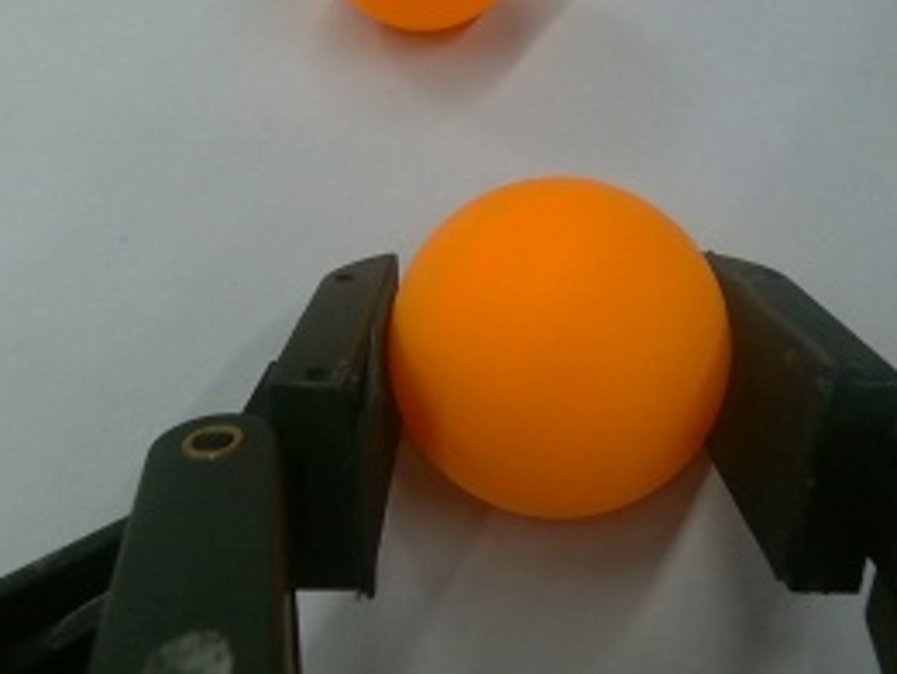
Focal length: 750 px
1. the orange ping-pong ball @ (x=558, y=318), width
~3.9 cm
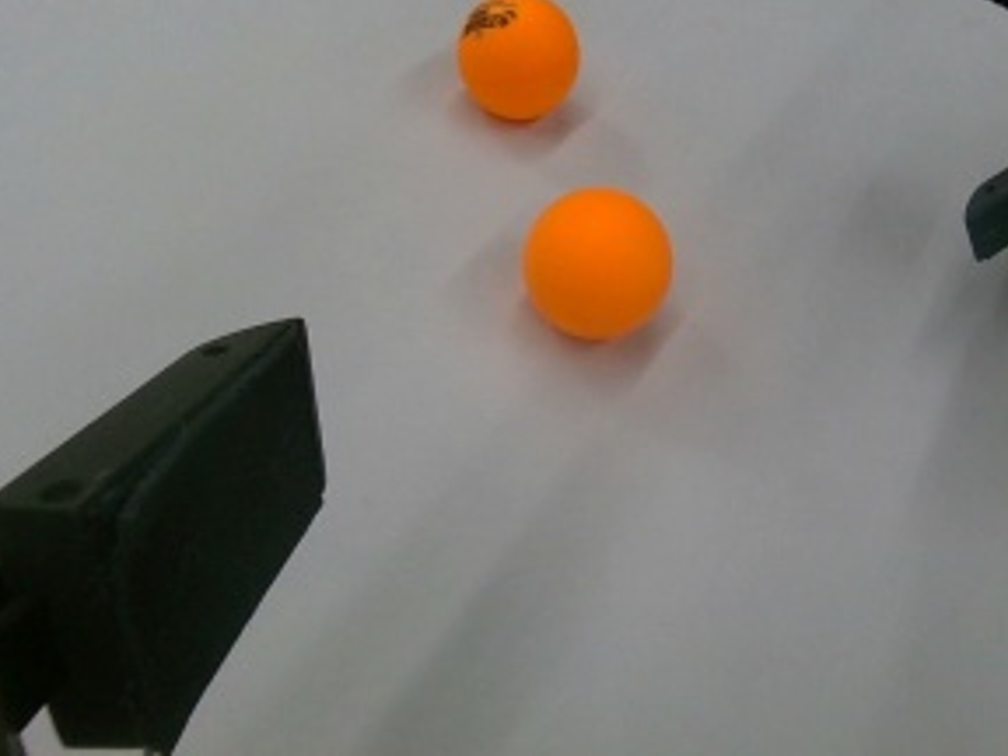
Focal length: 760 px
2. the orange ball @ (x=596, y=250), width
~3.7 cm
